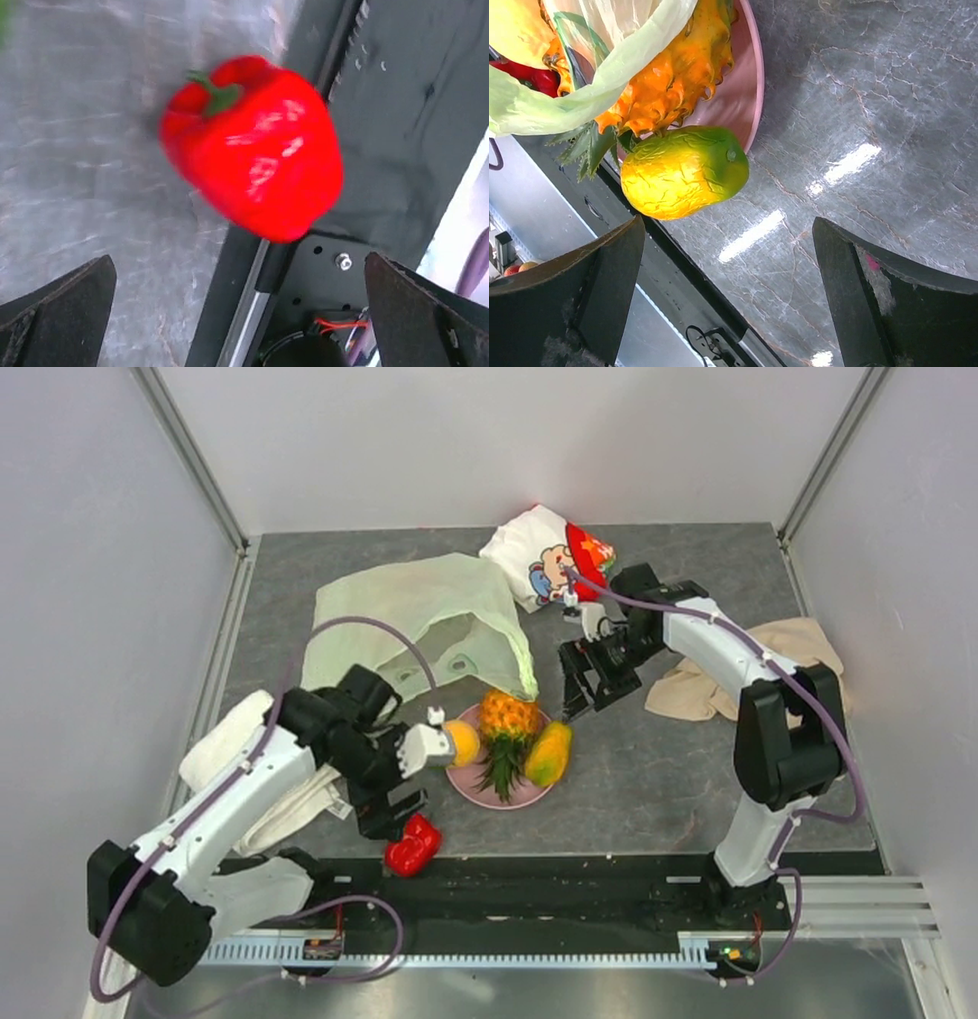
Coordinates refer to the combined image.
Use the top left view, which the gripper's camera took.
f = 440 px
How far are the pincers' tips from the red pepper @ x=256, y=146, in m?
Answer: 0.054 m
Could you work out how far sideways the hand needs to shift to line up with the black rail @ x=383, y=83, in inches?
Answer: 3.3 in to the right
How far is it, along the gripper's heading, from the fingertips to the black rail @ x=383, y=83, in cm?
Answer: 13.8 cm
